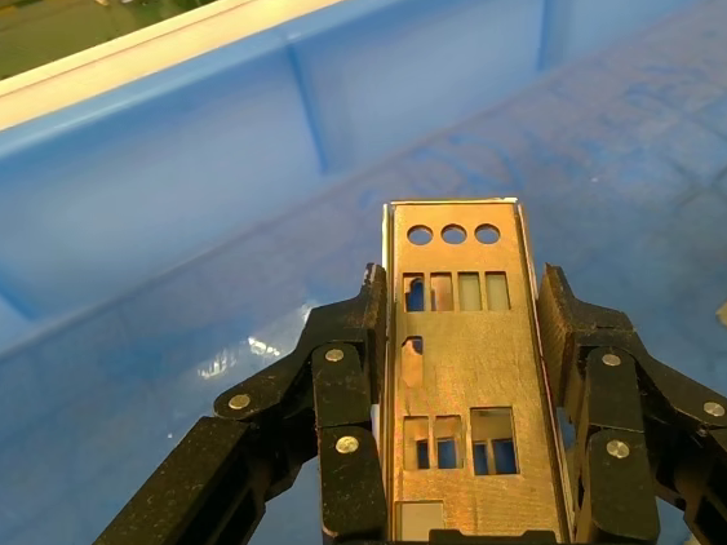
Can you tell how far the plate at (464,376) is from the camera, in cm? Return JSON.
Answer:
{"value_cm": 14.1}
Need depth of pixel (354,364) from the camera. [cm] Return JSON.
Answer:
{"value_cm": 11.4}
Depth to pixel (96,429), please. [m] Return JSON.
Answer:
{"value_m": 0.192}
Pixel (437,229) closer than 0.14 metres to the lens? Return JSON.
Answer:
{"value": false}
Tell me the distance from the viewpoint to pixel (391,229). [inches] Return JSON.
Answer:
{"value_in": 6.8}
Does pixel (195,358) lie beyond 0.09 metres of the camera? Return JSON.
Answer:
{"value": true}
